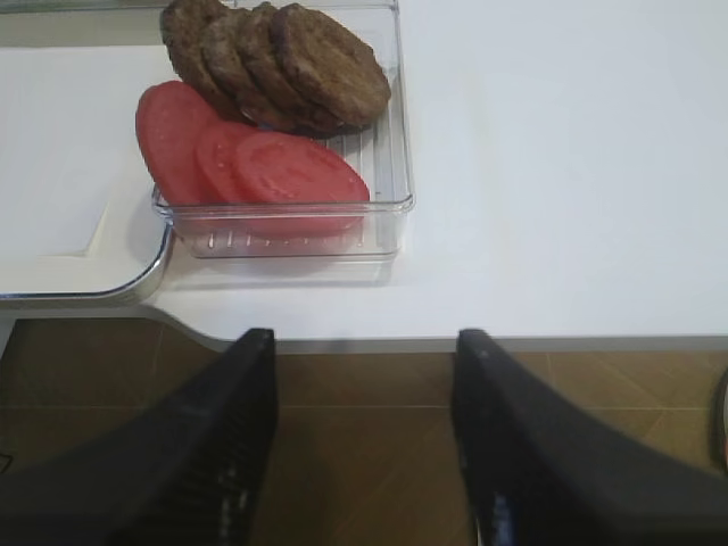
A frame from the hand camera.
Point (398, 304) has a depth from the camera of 30 cm.
From point (47, 87) to point (603, 224) it is 39 cm.
Of point (168, 375) and point (73, 126), nearest the camera position is point (73, 126).
The segment joining point (398, 304) and point (631, 306) has a length of 12 cm.
The depth of point (631, 306) is 30 cm.
The range from the camera to point (603, 224) is 33 cm.
